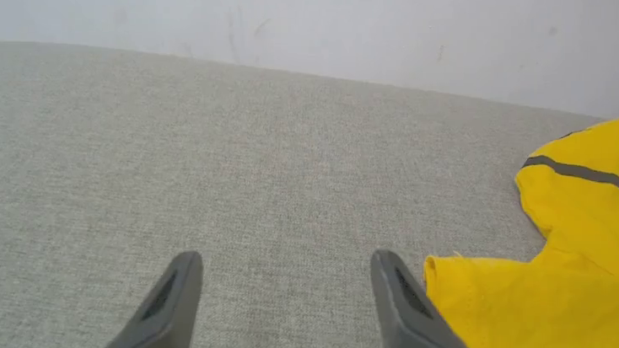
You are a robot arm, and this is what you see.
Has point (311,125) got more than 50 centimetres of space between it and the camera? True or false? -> False.
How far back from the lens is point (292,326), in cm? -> 15.5 centimetres.
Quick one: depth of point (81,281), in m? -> 0.162 metres.
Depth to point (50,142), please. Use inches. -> 9.5 inches.
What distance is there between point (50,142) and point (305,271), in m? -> 0.173 metres.
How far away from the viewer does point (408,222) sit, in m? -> 0.210 metres.
